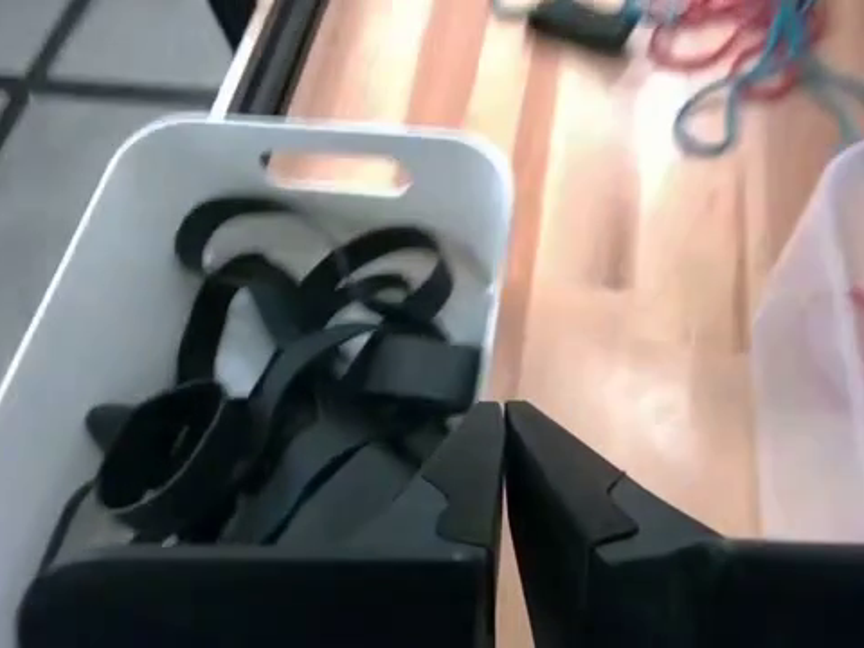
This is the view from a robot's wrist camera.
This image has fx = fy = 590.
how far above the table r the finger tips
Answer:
12.0 centimetres
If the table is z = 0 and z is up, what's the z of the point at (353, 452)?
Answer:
5.3 centimetres
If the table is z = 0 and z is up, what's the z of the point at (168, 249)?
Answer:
4.6 centimetres
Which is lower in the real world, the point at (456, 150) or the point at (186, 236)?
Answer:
the point at (186, 236)
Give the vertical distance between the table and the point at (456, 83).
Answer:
0.0 centimetres
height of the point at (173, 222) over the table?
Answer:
5.1 centimetres
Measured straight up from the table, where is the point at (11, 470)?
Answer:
7.0 centimetres
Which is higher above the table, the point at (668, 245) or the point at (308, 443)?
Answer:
the point at (308, 443)
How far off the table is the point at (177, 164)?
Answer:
6.8 centimetres
